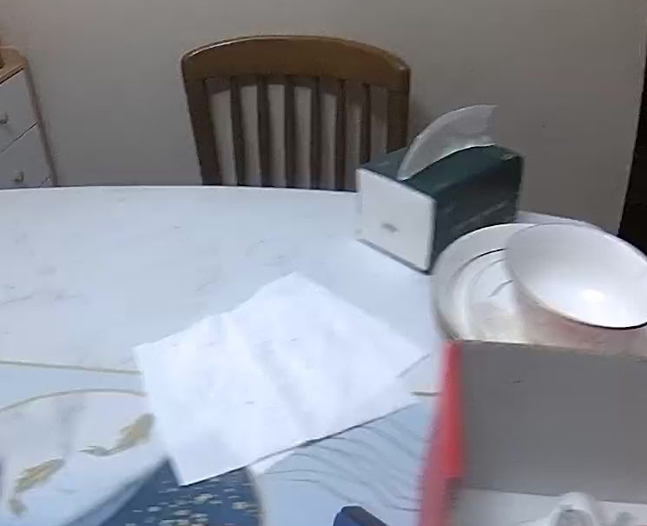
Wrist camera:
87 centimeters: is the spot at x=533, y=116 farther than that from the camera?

yes

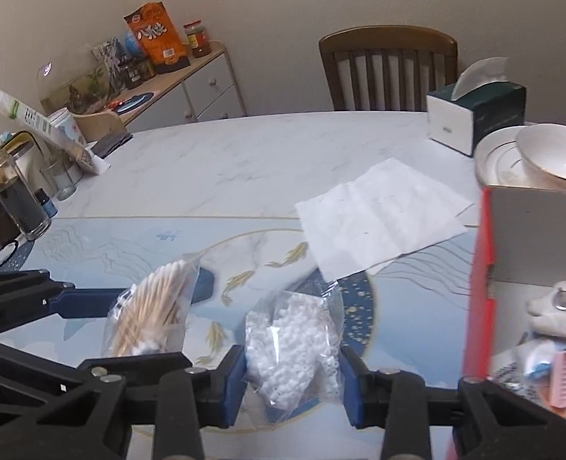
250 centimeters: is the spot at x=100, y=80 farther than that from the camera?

no

